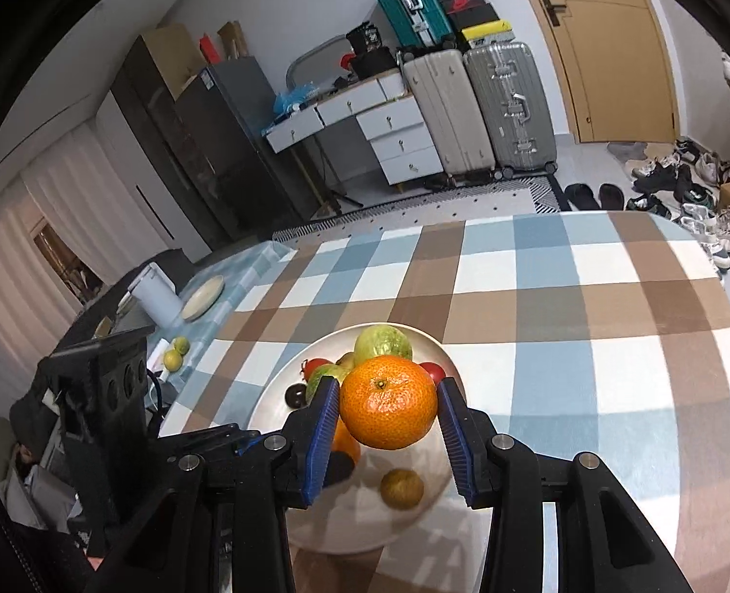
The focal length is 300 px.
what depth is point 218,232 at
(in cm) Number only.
258.3

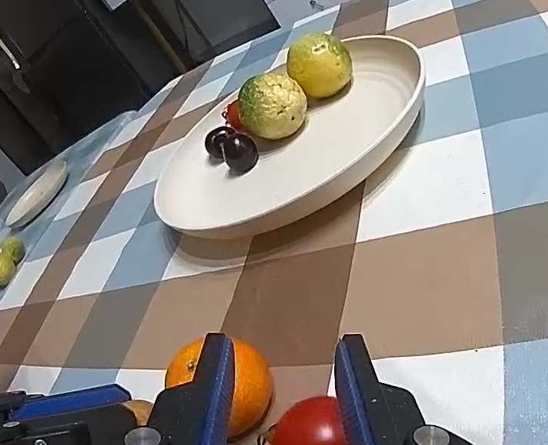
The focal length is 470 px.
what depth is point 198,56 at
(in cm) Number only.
229.7

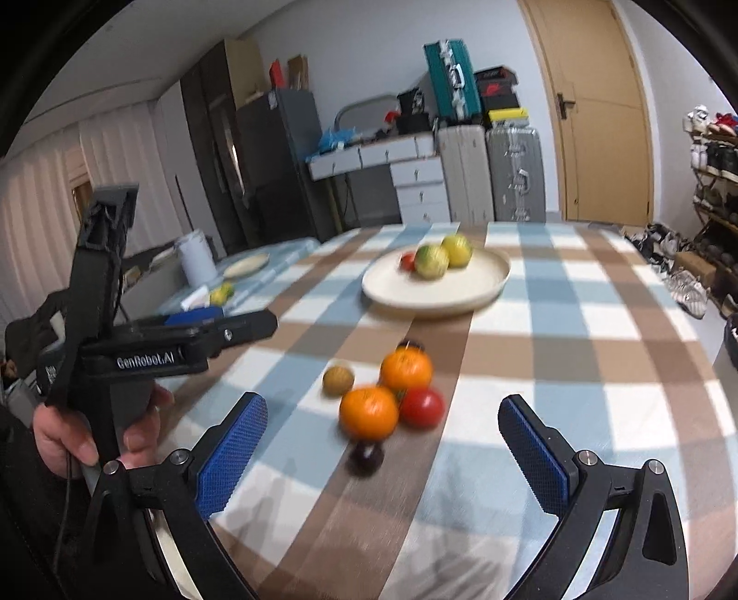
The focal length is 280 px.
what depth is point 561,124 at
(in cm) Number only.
143.0

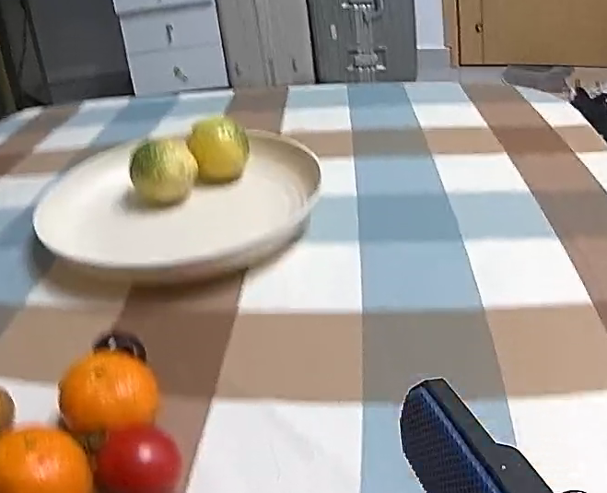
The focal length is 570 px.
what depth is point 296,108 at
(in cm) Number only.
57.3

